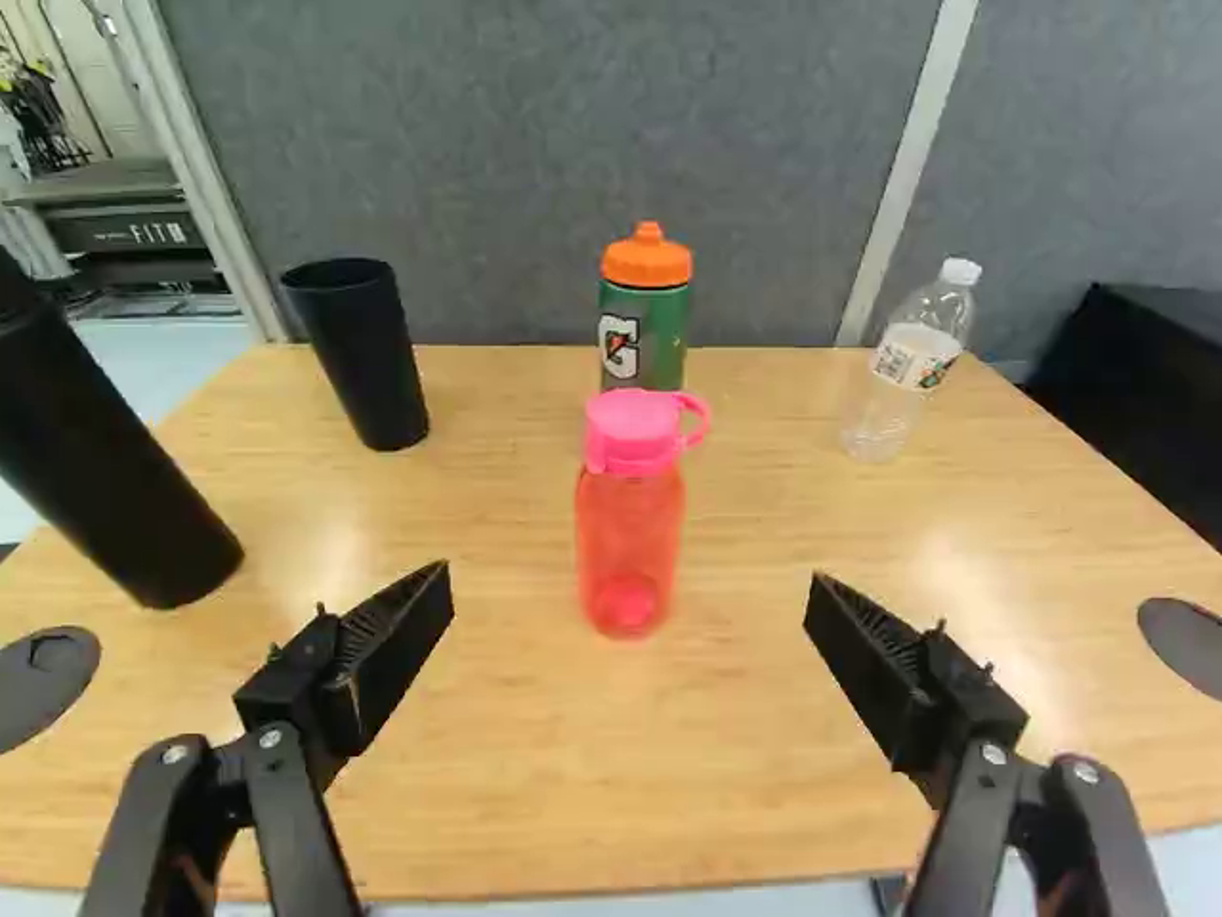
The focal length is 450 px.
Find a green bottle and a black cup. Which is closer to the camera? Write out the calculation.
Green bottle: pixel (646, 268), depth ≈ 32.0 cm
Black cup: pixel (346, 297), depth ≈ 36.2 cm
Compare the depths: 32.0 < 36.2
Closer to the camera: green bottle
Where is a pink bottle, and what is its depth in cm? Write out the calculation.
Pixel: (631, 486)
Edges: (576, 505), (681, 518)
Apparent size = √((681 − 576)² + (518 − 505)²) = 106 px
Physical size ≈ 5.9 cm
Depth = focal length × physical size / apparent size = 450 × 5.9 / 106 = 25.0 cm
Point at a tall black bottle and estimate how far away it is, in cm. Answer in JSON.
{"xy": [149, 530], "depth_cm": 29.2}
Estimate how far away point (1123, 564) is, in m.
0.381
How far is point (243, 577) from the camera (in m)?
0.348
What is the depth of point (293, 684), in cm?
10.5
